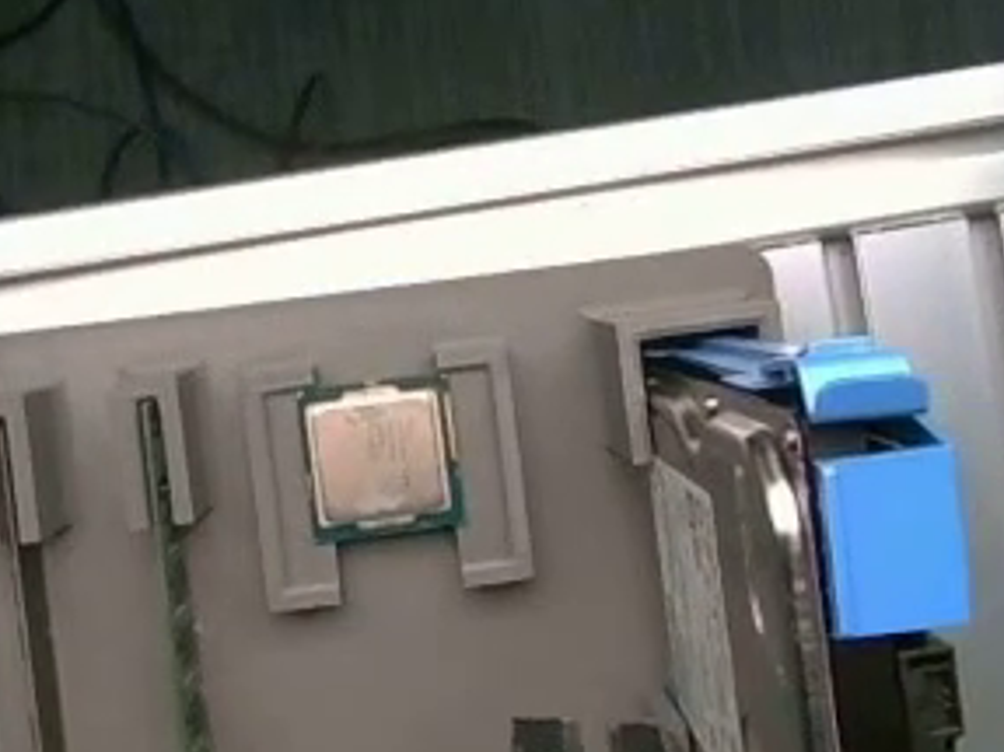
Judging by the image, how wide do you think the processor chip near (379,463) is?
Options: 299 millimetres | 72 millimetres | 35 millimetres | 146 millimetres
35 millimetres
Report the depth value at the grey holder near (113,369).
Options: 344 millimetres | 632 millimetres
344 millimetres
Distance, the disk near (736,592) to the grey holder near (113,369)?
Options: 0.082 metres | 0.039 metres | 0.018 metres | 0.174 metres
0.174 metres
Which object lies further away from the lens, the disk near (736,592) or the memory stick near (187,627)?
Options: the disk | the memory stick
the memory stick
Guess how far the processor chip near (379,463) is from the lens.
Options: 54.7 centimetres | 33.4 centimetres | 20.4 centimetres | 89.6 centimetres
33.4 centimetres
